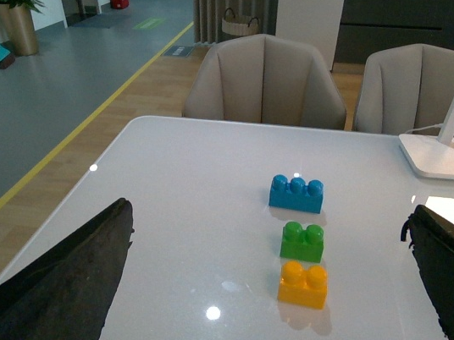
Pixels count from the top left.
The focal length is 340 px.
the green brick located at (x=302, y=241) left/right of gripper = right
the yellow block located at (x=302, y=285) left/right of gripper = right
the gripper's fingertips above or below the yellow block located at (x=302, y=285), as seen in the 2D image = above
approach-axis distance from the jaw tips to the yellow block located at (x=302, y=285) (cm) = 20.8
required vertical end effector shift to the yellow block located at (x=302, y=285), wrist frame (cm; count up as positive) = -31.1
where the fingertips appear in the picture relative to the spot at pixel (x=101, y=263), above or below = above
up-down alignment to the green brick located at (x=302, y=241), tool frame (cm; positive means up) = -31.0
